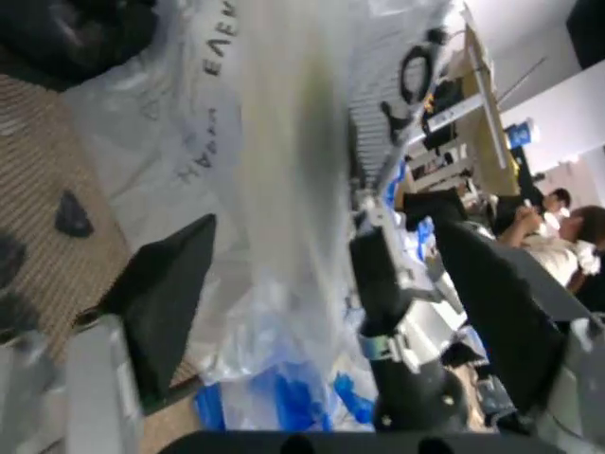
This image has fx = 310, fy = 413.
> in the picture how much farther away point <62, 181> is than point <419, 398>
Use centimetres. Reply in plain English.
Roughly 25.5 cm farther from the camera.
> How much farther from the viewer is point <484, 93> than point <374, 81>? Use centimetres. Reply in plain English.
Around 124.7 cm, I think.
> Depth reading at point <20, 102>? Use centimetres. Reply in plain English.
43.8 cm or so.
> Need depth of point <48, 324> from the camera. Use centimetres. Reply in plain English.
It's about 41.2 cm away.
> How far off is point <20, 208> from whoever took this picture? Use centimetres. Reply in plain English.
About 41.6 cm.
